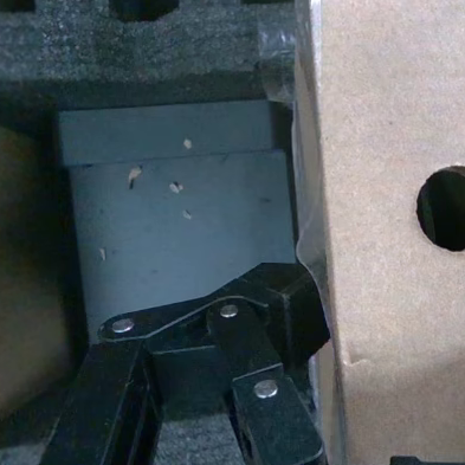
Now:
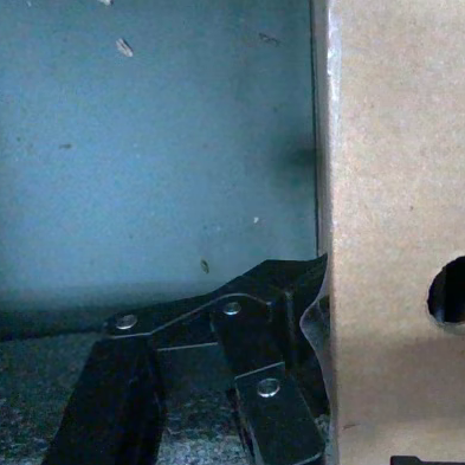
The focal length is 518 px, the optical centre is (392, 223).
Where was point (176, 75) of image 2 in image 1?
[214, 226]
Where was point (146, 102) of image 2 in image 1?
[198, 243]
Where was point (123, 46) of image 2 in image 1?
[186, 214]
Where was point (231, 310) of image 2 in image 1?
on the gripper
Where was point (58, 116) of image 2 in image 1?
[150, 255]
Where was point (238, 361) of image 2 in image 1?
on the gripper
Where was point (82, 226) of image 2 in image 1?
hidden
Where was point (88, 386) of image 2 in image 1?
on the gripper
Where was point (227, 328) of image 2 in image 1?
on the gripper
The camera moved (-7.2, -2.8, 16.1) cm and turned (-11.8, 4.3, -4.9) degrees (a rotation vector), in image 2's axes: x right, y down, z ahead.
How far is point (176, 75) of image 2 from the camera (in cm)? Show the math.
In image 1: (214, 226)
Lens distortion: small
Corrected for the turn = (214, 226) rotated by (11.8, -4.3, 4.9) degrees = (169, 98)
Parallax in y = 98 - 75 = 23 px
Pixels from centre = 98 - 223 = -125 px
Depth = (focal length * move down - pixels from centre * move ahead) / parallax = (518 * (-2.8) - (-125) * 16.1) / 23 = (-1450.4 - (-2012.5)) / 23 = 562.1 / 23 = 24.4 cm
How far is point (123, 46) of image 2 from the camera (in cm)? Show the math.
In image 1: (186, 214)
Lens distortion: small
Corrected for the turn = (186, 214) rotated by (11.8, -4.3, 4.9) degrees = (139, 83)
Parallax in y = 83 - 46 = 37 px
Pixels from centre = 83 - 223 = -140 px
Depth = (focal length * move down - pixels from centre * move ahead) / parallax = (518 * (-2.8) - (-140) * 16.1) / 37 = (-1450.4 - (-2254)) / 37 = 803.6 / 37 = 21.7 cm
